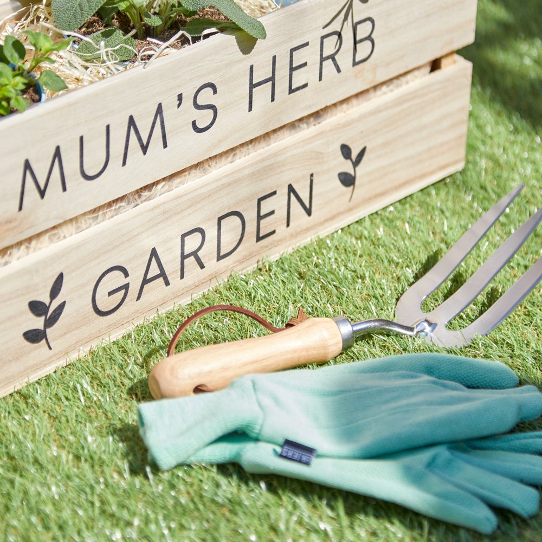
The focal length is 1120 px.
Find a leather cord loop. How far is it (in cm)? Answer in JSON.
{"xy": [237, 310], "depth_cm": 74.8}
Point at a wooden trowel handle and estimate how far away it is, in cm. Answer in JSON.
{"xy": [244, 359], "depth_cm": 70.9}
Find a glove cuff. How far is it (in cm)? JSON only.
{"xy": [196, 422], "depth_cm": 67.3}
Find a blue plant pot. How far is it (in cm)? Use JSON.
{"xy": [38, 84], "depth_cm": 69.4}
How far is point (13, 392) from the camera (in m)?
0.749
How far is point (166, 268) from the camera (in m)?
0.793
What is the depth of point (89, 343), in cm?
77.7
